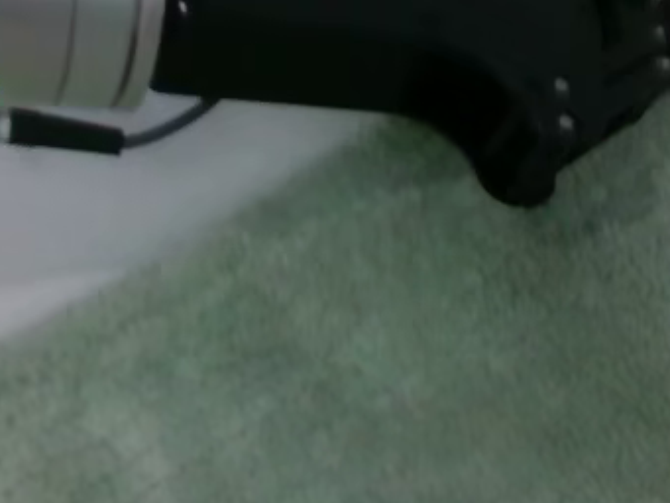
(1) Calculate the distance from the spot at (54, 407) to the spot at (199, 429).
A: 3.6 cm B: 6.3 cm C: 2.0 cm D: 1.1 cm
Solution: A
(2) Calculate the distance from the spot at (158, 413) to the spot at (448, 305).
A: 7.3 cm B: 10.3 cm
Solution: A
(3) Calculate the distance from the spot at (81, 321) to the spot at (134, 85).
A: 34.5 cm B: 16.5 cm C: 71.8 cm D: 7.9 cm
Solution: D
